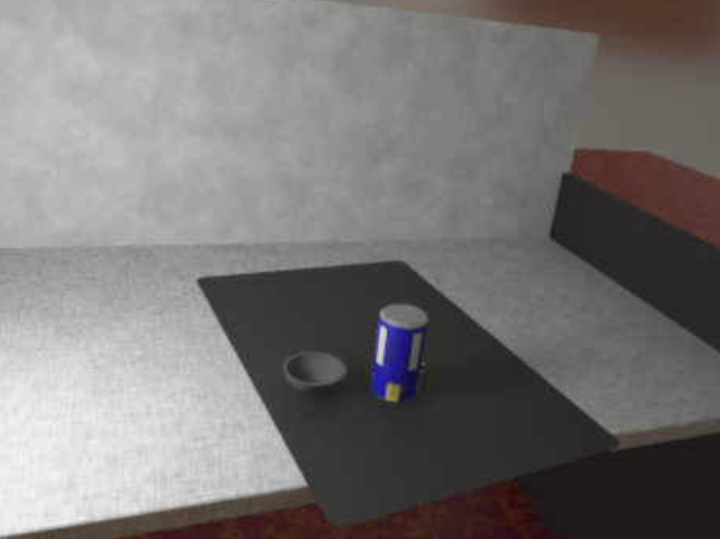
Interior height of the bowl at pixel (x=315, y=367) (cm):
3.0
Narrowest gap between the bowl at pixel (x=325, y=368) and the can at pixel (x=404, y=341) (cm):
3.7
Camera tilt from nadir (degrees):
67
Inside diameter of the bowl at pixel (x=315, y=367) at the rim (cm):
7.7
